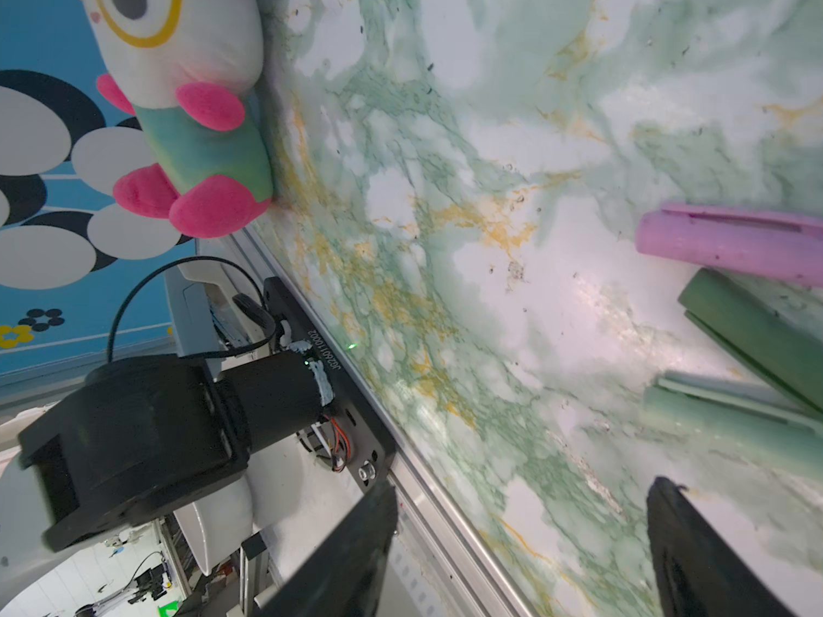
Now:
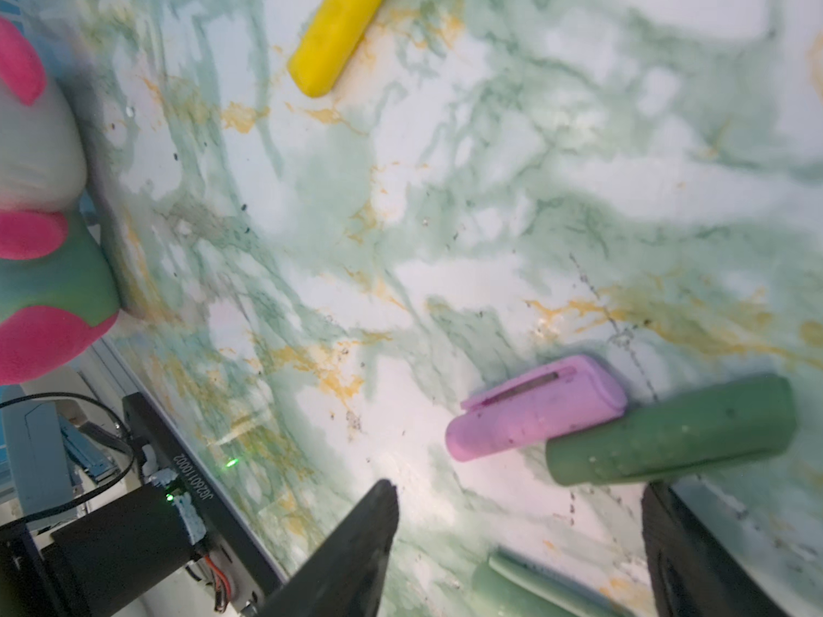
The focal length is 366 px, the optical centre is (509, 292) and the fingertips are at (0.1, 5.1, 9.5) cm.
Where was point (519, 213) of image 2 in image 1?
[775, 10]
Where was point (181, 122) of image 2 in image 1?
out of view
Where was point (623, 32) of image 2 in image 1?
out of view
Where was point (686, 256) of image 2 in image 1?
out of view
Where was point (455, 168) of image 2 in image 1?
out of view
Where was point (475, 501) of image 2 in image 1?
[648, 336]
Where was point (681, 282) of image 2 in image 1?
out of view
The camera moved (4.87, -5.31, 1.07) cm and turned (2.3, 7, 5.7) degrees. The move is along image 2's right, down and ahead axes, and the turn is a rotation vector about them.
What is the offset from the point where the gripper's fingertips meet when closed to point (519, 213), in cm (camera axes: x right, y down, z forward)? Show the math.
In image 1: (775, 10)
Lens distortion: small
Corrected for the turn = (775, 10) rotated by (-2.3, -7, -5.7) degrees = (681, 31)
Disparity in y = 31 - 213 = -182 px
Pixels from centre = 31 - 292 = -261 px
Depth = (focal length * move down - pixels from centre * move ahead) / disparity = (366 * (-5.31) - (-261) * 1.07) / (-182) = (-1943.46 - (-279.27)) / (-182) = -1664.19 / (-182) = 9.1 cm
Right of the camera ~ 0.2 cm
Down from the camera ~ -1.8 cm
From the fingertips = (right, down, depth) - fingertips = (0.2, -1.8, 9.1) - (0.1, 5.1, 9.5) = (0.1, -6.9, -0.4) cm
Would the fingertips close on that exact spot? no
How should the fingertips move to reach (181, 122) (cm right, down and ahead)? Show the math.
In image 1: out of view, so can't triangulate
Estimated depth ~ 17.2 cm
Right of the camera ~ -15.6 cm
Down from the camera ~ -7.5 cm
From the fingertips = (right, down, depth) - fingertips = (-15.6, -7.5, 17.2) - (0.1, 5.1, 9.5) = (-15.7, -12.6, 7.7) cm
Would the fingertips close on that exact spot? no
